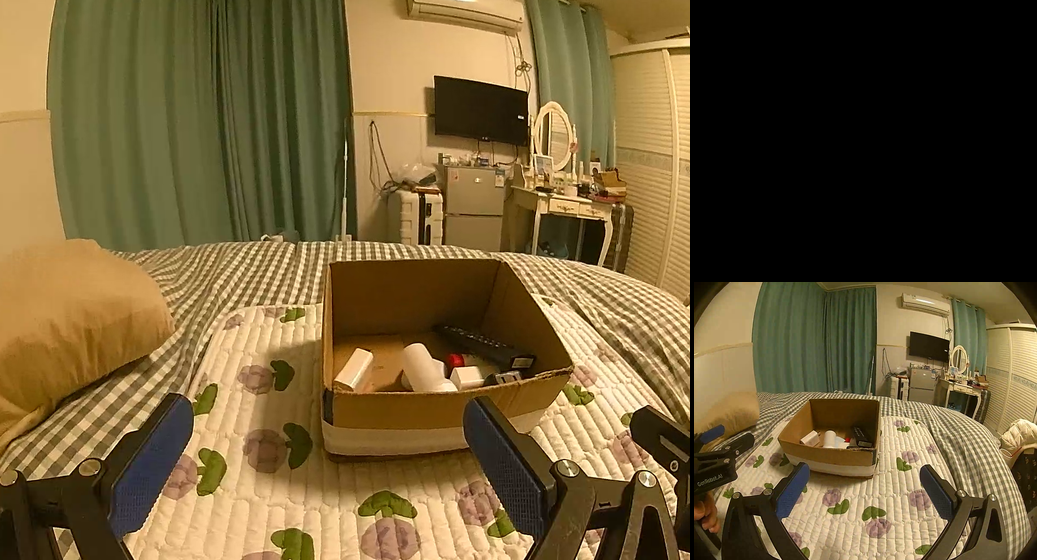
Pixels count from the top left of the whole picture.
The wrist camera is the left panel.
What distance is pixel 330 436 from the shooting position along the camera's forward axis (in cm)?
25.0

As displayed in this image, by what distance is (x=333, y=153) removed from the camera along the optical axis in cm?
223.4

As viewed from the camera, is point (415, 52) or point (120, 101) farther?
point (415, 52)

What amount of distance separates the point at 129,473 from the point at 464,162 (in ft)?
7.125

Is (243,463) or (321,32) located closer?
(243,463)

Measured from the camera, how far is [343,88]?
2.051 metres

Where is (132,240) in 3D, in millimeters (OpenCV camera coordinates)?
(-872, -177, 1175)

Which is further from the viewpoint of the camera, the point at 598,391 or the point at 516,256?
the point at 516,256

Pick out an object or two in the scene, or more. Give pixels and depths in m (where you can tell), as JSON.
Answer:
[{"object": "tan pillow", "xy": [26, 322]}, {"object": "open cardboard box", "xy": [427, 411], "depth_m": 0.228}, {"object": "white bottle", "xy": [421, 366], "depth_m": 0.313}, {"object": "black remote", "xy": [483, 344], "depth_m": 0.329}, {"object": "white charger block", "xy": [353, 370], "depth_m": 0.324}]

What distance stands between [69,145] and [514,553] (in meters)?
1.318

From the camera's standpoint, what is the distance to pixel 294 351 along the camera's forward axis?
0.395 m

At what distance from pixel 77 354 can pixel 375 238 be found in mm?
2235

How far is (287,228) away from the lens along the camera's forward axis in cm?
237.6

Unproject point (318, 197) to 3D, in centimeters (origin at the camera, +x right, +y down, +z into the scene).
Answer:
(-18.9, -59.4, 233.7)

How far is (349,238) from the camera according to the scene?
2294mm

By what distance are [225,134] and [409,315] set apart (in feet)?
7.160

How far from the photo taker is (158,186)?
131.6 cm

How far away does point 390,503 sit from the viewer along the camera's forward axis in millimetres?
229
